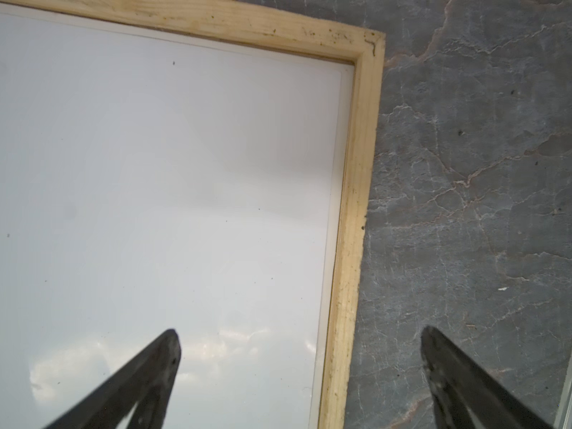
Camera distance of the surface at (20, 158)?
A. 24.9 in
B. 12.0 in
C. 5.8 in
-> C. 5.8 in
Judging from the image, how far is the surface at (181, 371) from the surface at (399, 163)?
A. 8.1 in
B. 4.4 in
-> A. 8.1 in
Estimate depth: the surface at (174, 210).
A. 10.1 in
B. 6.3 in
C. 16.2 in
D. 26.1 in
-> B. 6.3 in
